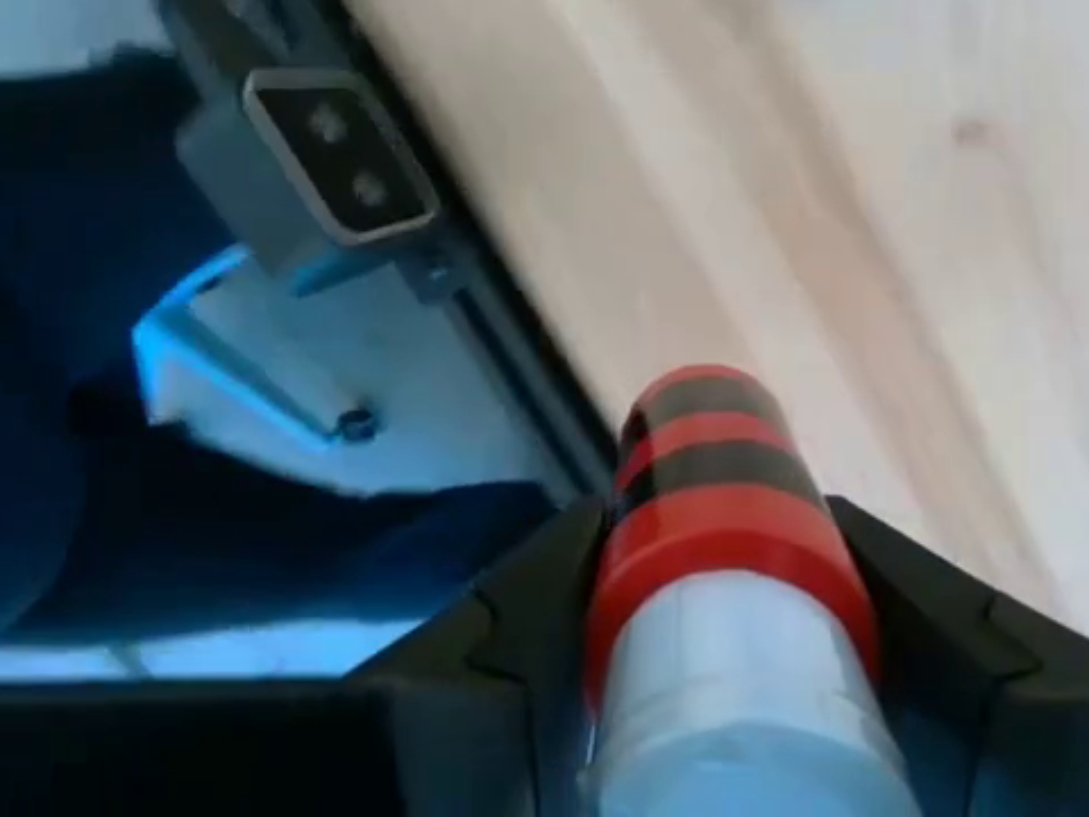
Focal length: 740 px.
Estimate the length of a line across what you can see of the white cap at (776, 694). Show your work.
Real span ≈ 2.3 cm
Opposite edges: (604, 694), (872, 694)
Apparent span = 872 − 604 = 268 px
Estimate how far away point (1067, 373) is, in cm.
19.7
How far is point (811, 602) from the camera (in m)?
0.071
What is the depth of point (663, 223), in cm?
20.7
